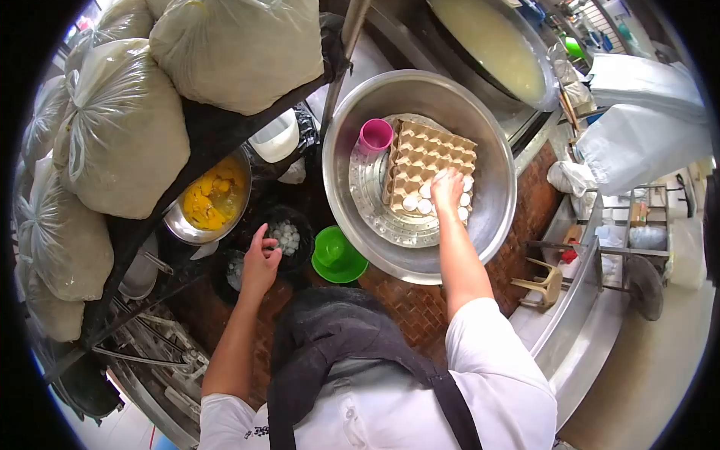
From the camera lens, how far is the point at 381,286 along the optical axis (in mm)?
1444

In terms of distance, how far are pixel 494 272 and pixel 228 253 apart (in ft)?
6.355

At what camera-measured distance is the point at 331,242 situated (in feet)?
4.566

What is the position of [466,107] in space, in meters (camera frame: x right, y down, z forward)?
(0.382, -0.425, 0.703)

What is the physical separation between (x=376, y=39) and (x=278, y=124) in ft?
1.930

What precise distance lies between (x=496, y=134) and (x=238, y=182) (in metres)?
0.866

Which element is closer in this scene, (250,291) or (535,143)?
(250,291)

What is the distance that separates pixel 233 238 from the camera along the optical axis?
3.287ft

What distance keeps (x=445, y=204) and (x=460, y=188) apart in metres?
0.095

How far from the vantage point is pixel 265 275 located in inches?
16.52

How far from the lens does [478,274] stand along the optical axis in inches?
15.97

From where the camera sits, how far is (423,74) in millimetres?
614

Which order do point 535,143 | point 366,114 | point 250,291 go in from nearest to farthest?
point 250,291 < point 366,114 < point 535,143

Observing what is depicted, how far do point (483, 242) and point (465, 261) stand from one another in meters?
0.342

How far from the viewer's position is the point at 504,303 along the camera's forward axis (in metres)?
1.753

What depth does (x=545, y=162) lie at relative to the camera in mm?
2190

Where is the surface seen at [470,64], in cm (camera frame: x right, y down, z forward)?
(44.0, -65.6, 70.2)

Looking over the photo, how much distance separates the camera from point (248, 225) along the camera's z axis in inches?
40.43

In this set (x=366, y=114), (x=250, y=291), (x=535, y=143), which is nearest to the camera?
(x=250, y=291)

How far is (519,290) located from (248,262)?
2.306 meters

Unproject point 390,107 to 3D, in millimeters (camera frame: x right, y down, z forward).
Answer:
(106, -424, 761)
